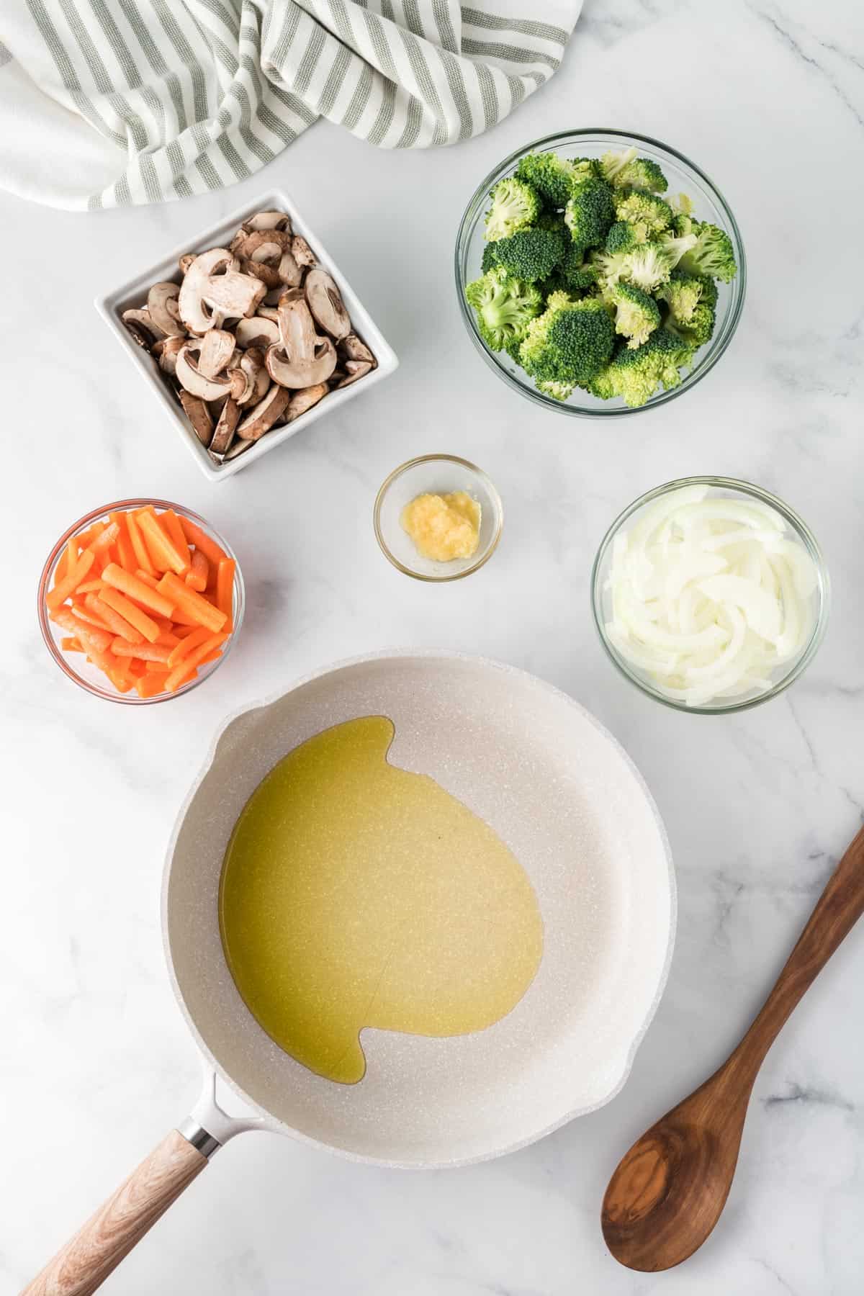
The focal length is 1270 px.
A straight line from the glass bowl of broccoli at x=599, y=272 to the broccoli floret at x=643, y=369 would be 5cm long.
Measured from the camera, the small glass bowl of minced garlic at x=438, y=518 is 68cm away.
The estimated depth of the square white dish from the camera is 66cm.
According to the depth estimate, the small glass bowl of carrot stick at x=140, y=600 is 64cm from the camera.
